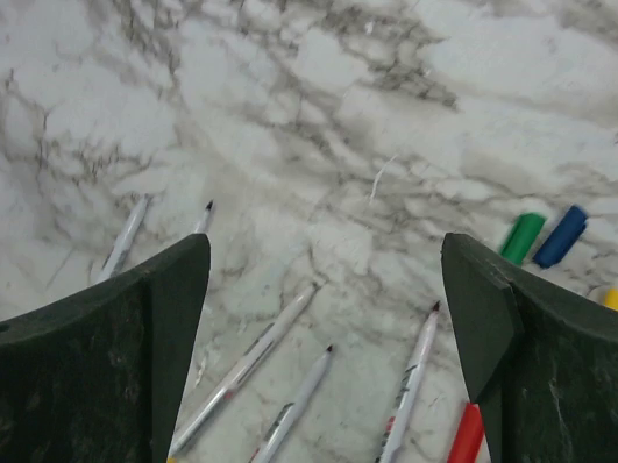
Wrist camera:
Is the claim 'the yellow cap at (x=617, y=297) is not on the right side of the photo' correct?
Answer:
no
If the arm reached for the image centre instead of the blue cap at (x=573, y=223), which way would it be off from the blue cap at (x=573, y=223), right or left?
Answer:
left
